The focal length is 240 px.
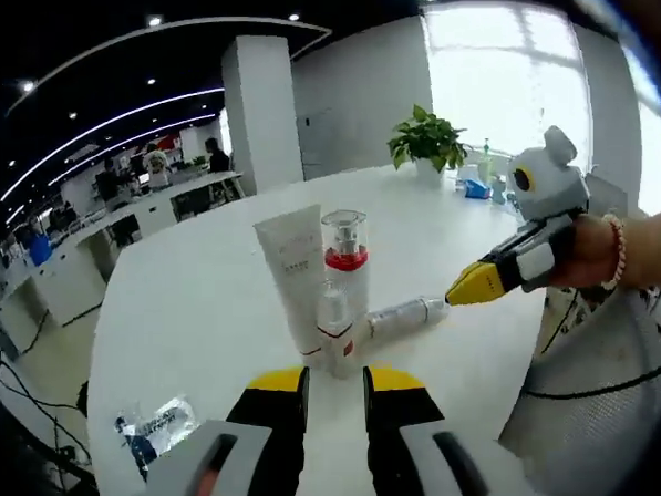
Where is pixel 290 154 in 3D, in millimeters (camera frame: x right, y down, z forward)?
(-494, -1166, 2721)

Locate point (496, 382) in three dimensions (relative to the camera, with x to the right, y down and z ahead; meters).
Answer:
(0.202, 0.160, 0.194)

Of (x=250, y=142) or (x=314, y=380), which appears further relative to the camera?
(x=250, y=142)

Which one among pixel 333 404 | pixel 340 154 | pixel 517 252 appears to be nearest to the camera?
pixel 517 252

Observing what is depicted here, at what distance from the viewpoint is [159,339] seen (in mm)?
297

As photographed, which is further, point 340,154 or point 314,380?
point 340,154

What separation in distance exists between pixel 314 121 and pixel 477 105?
89.21 inches

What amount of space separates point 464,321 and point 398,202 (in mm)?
576

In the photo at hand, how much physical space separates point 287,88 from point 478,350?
10.042 feet

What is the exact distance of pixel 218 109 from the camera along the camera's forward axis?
4532mm

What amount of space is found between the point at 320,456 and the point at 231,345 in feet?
0.651

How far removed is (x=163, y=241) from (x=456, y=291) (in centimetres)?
90.6

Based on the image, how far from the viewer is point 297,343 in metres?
0.238

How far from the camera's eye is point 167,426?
164 millimetres

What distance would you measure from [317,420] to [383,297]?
22.1 cm

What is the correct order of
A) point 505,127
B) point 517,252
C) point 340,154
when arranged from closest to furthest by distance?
point 517,252, point 505,127, point 340,154

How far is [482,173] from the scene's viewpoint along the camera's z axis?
0.912m

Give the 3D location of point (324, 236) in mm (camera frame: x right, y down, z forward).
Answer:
(-5, -11, 227)

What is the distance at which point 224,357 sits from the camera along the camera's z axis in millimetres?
274

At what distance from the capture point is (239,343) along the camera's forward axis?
0.974 feet

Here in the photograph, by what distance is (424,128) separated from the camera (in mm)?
889

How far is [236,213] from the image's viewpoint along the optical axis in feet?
2.859

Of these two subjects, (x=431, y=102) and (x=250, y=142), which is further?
(x=250, y=142)
